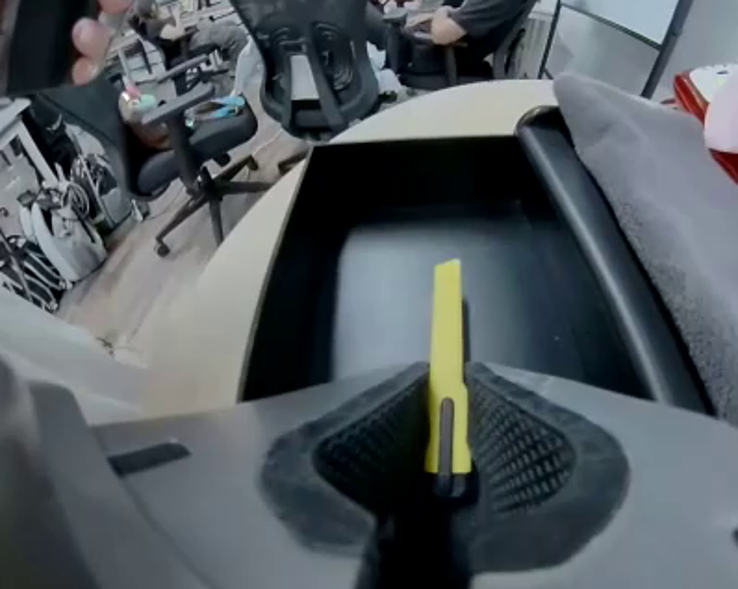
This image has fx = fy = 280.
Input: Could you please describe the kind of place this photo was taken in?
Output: It looks like an office or workroom with wheeled chairs and a wooden-looking floor.
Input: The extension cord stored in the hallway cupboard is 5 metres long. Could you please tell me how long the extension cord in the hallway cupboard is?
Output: The extension cord is 5 metres long.
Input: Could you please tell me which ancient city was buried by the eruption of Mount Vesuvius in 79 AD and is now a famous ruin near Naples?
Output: Pompeii
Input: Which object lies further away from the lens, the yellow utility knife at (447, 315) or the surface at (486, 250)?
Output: The surface at (486, 250).
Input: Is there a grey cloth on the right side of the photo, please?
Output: Yes, there is.
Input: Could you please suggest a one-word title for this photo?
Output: Gripper
